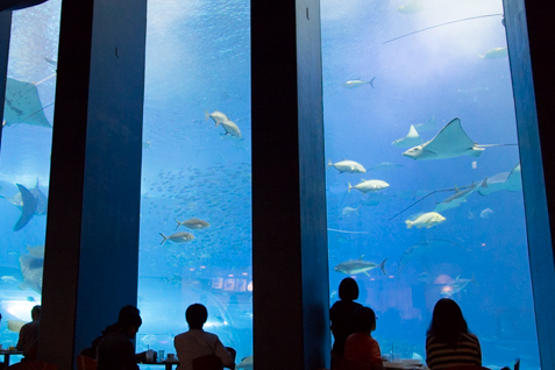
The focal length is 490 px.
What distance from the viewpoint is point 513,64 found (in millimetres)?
5254

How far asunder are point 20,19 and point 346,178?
92.2 ft

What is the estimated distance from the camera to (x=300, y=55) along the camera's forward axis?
4.69 meters

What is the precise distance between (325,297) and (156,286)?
98.8ft

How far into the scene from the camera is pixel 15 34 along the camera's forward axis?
85.1ft

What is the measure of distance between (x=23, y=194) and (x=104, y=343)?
2489 centimetres

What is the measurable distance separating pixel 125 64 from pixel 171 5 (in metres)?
19.5

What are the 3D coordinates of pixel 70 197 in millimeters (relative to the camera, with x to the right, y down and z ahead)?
(-2267, 131, 5097)

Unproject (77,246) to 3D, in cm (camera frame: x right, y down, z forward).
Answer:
(-214, 65, 496)

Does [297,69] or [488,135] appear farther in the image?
[488,135]

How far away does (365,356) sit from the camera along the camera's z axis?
374cm

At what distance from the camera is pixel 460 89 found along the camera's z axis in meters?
39.7

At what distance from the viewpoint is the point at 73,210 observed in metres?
5.06

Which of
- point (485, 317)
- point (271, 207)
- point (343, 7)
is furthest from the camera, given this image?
point (485, 317)

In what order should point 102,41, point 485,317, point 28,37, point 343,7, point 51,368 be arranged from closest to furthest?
1. point 51,368
2. point 102,41
3. point 28,37
4. point 343,7
5. point 485,317

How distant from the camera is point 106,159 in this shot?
557 cm

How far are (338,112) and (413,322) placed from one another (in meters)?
17.7

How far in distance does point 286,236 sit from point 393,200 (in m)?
38.1

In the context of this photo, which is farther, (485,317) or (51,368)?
(485,317)

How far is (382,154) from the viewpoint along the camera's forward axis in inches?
1877

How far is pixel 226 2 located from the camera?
2426cm

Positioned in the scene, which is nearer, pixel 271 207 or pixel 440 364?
pixel 440 364

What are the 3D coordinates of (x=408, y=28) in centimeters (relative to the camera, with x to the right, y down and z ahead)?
(882, -1064, 3505)
